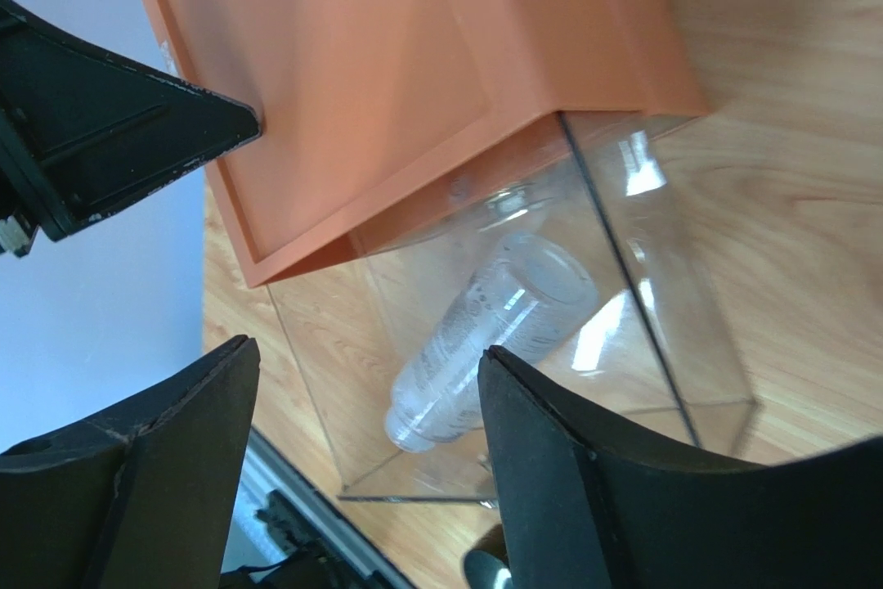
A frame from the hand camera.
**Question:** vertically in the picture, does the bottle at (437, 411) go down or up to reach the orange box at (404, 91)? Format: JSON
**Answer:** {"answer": "up"}

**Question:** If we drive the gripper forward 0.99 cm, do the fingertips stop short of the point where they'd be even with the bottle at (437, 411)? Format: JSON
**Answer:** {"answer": true}

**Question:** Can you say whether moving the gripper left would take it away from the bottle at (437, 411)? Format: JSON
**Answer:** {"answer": true}

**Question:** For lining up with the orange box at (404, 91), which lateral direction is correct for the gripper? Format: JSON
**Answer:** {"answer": "right"}

